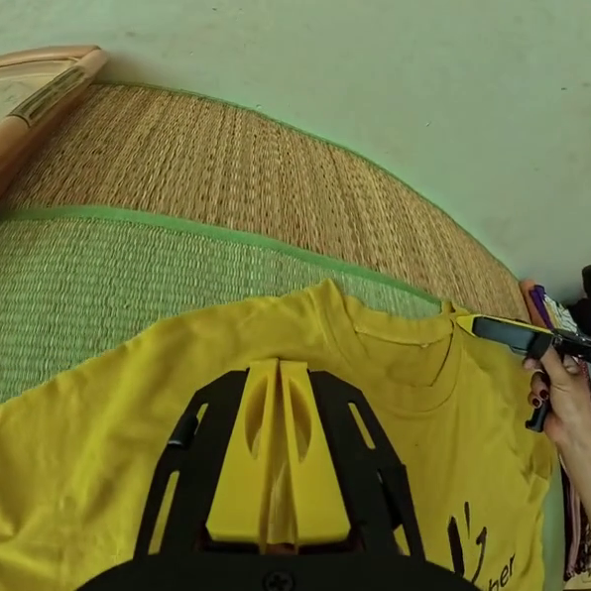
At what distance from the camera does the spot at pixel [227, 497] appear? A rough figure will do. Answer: The camera is 0.06 m from the spot at pixel [227, 497].
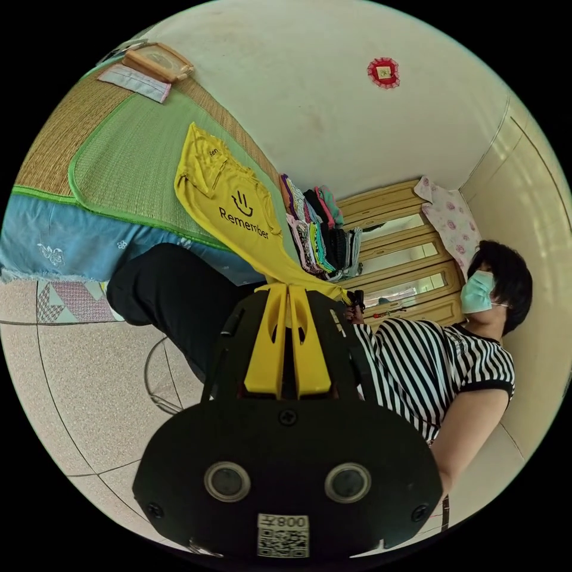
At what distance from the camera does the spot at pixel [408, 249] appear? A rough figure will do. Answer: The camera is 1.46 m from the spot at pixel [408, 249].
